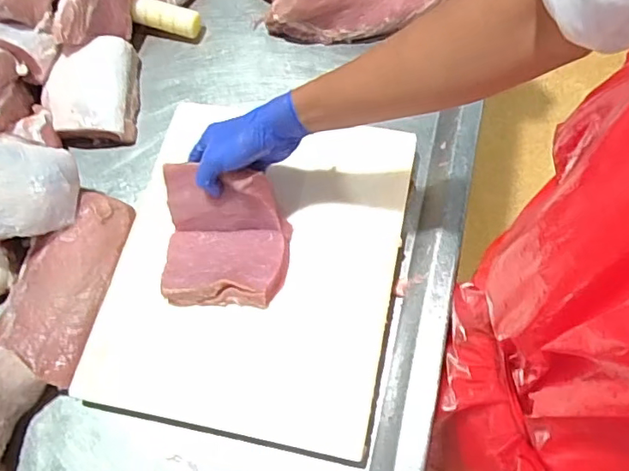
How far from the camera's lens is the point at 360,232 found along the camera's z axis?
606mm

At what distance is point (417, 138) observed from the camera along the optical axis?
2.191 ft

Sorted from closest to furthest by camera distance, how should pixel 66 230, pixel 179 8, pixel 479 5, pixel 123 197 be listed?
pixel 479 5, pixel 66 230, pixel 123 197, pixel 179 8

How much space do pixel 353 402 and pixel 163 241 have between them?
0.272 meters

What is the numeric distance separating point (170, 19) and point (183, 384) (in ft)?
1.608

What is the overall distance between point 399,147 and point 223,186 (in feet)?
0.705

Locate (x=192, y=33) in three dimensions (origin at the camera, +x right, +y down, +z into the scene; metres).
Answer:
(-0.171, -0.282, 0.751)

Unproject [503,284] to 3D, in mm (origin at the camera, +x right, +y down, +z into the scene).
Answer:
(123, 32, 350)

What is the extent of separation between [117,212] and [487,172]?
111.0cm

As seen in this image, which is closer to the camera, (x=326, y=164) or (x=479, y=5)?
(x=479, y=5)

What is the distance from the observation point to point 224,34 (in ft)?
2.514

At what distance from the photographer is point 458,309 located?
0.522 meters

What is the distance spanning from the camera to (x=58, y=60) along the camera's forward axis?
69.6 cm

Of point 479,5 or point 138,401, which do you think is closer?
point 479,5

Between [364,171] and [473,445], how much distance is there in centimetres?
31.1

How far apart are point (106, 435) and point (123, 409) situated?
0.117 feet

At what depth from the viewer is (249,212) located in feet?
1.878

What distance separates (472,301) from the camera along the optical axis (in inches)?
19.72

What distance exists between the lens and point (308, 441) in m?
0.522

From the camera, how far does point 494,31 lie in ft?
1.270

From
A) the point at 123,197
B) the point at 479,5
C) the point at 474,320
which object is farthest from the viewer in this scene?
the point at 123,197

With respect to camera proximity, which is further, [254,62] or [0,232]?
[254,62]

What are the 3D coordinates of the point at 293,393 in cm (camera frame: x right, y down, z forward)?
(-2.2, 16.2, 55.0)
